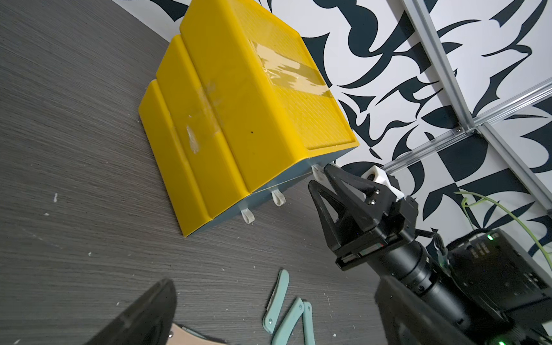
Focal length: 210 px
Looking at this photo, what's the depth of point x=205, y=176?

Approximately 0.255 m.

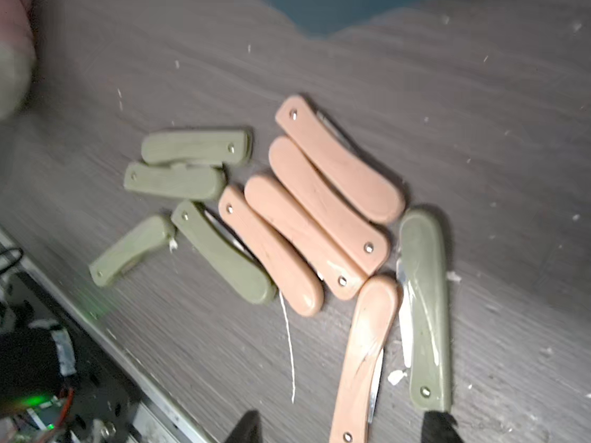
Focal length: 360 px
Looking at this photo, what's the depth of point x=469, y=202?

Approximately 0.172 m.

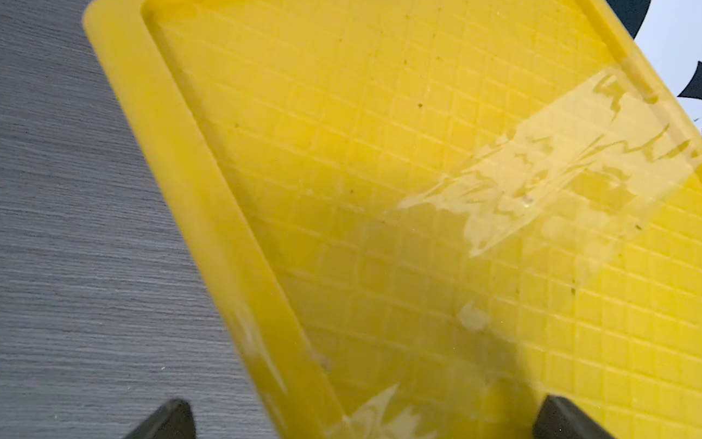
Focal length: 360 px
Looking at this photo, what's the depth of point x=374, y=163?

Approximately 0.102 m.

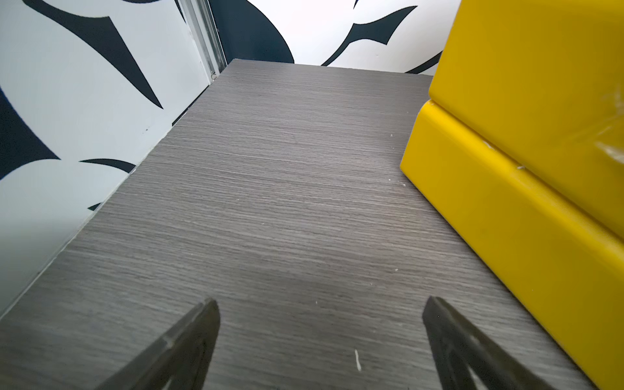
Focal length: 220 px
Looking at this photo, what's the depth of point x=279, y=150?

Approximately 0.252 m.

